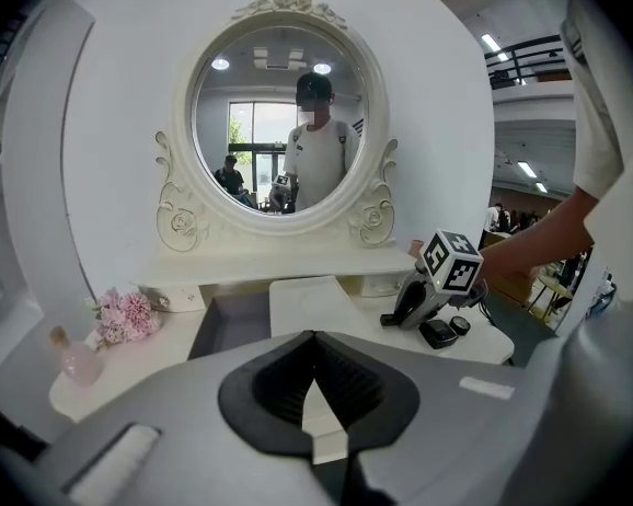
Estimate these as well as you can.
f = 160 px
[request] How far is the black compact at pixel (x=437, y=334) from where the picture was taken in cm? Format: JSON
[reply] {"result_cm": 26.7}
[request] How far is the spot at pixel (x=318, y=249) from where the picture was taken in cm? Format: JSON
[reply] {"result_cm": 44.9}
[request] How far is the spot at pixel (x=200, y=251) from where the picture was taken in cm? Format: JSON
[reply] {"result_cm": 37.3}
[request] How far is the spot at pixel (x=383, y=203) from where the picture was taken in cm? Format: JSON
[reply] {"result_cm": 44.6}
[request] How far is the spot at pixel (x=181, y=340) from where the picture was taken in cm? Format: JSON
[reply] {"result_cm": 23.7}
